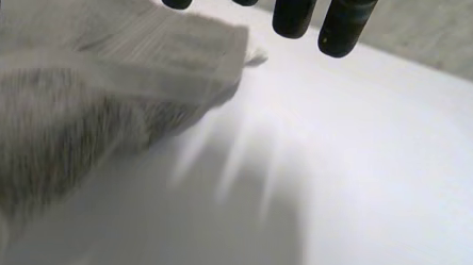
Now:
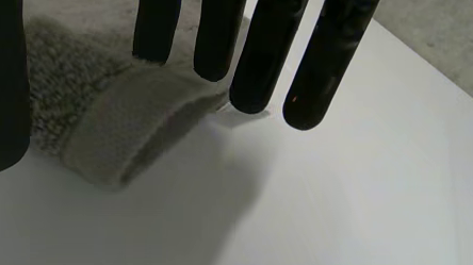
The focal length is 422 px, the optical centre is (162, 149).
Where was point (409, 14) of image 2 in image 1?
[374, 23]
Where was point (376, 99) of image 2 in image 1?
[381, 118]
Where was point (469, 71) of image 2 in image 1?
[450, 57]
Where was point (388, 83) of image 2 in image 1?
[384, 97]
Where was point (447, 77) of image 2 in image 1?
[432, 67]
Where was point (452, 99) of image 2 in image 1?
[446, 89]
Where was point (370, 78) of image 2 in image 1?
[365, 99]
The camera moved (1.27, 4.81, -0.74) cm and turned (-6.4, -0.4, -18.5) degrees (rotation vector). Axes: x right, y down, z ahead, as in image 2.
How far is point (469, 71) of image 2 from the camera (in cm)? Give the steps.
Same point in image 1: (450, 57)
Lens distortion: small
Without the rotation = (450, 57) rotated by (6.4, 0.4, 18.5) degrees = (482, 107)
Disparity in y = 107 - 71 = 36 px
Pixels from centre = 107 - 149 = -42 px
Depth = (focal length * move down - pixels from centre * move ahead) / disparity = (422 * 4.81 - (-42) * (-0.74)) / 36 = (2029.82 - 31.08) / 36 = 1998.74 / 36 = 55.5 cm
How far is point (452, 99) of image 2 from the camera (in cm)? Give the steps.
Same point in image 1: (446, 89)
Lens distortion: small
Without the rotation = (446, 89) rotated by (6.4, 0.4, 18.5) degrees = (465, 137)
Disparity in y = 137 - 99 = 38 px
Pixels from centre = 137 - 149 = -12 px
Depth = (focal length * move down - pixels from centre * move ahead) / disparity = (422 * 4.81 - (-12) * (-0.74)) / 38 = (2029.82 - 8.88) / 38 = 2020.94 / 38 = 53.2 cm
